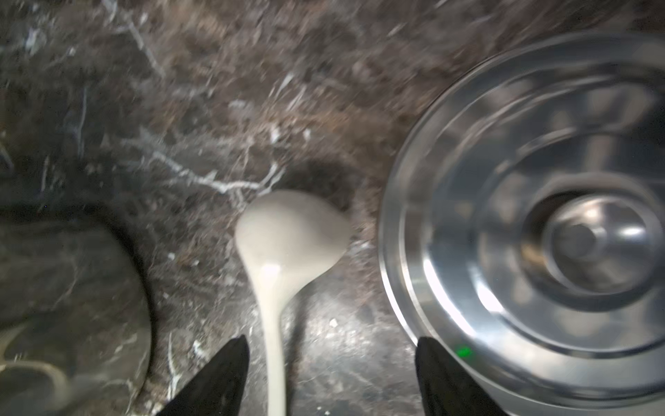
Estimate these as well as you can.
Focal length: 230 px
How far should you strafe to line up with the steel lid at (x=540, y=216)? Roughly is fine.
right by 14 centimeters

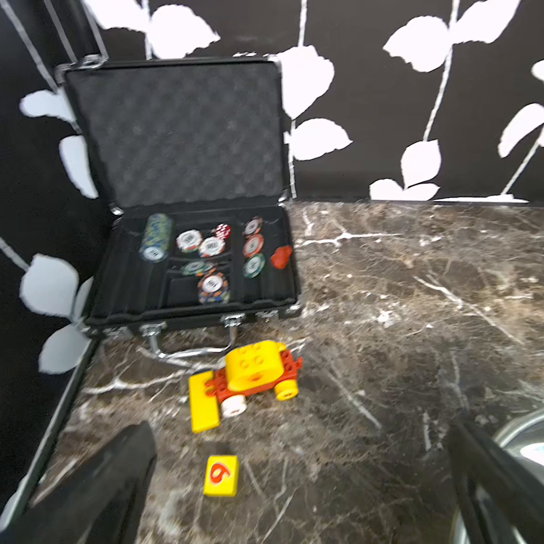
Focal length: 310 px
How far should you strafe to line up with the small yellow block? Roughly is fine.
left by 8 centimeters

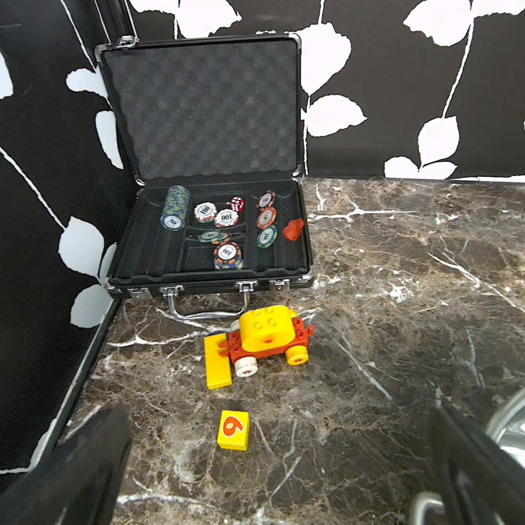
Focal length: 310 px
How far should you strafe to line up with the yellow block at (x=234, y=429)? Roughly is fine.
left by 4 centimeters

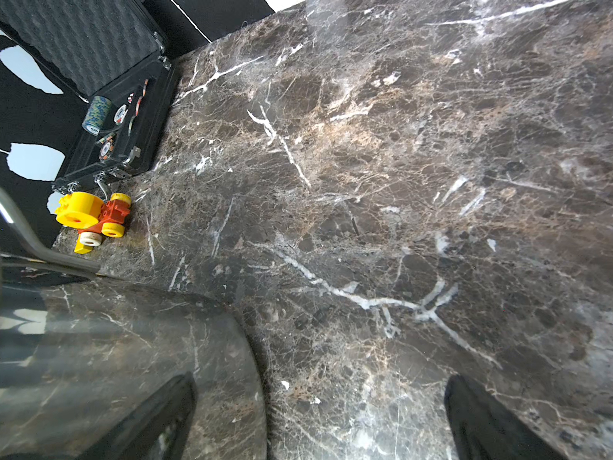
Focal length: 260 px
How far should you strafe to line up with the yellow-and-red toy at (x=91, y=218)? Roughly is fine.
left by 33 centimeters

